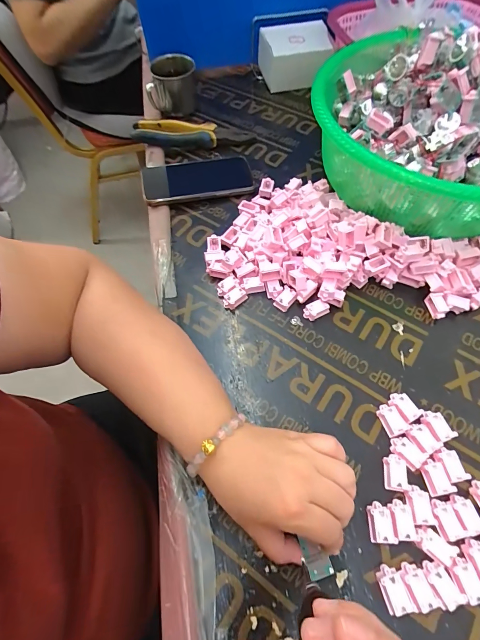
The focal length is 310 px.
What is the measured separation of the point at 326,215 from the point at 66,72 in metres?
0.909

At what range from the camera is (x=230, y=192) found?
462 mm

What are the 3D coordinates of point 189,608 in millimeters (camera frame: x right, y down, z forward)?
(-40, 228, 249)

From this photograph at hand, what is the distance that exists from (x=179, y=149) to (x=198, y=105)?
0.464ft

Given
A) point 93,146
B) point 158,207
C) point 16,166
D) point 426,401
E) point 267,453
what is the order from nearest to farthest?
point 267,453
point 426,401
point 158,207
point 93,146
point 16,166

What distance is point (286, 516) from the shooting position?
227 millimetres

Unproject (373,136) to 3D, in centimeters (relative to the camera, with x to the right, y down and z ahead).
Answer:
(16.0, -22.0, 37.7)

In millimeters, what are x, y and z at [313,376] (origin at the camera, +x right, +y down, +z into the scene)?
(80, 62, 342)

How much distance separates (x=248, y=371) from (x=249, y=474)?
0.119 m

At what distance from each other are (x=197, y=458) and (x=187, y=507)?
0.058m

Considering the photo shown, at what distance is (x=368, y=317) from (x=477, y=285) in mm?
129

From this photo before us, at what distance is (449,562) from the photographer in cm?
25.5

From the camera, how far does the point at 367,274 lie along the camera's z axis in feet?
1.232

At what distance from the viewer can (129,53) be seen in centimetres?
82.0

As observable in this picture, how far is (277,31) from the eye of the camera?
56.9 centimetres

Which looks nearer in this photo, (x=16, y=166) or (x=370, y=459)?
(x=370, y=459)

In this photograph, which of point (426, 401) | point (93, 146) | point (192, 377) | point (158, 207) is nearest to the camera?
point (192, 377)

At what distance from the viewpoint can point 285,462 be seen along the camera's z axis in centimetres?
25.2

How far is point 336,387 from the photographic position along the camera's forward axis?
336mm

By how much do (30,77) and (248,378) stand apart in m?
1.070

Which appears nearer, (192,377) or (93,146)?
(192,377)

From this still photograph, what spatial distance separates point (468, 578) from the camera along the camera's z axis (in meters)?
0.248

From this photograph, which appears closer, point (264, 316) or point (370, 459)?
point (370, 459)
